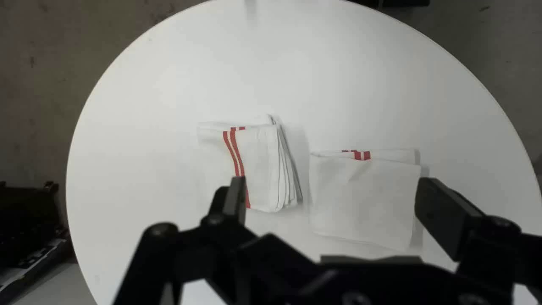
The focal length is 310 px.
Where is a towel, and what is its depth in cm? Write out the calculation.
Pixel: (362, 180)
Endpoints: (364, 242), (365, 150)
Apparent size = √((365 - 364)² + (242 - 150)²) = 92 px
Physical size ≈ 15.6 cm
Depth = focal length · physical size / apparent size = 310 · 15.6 / 92 = 52.6 cm
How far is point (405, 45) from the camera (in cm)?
44.8
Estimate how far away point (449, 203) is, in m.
0.134
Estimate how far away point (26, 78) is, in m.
1.765
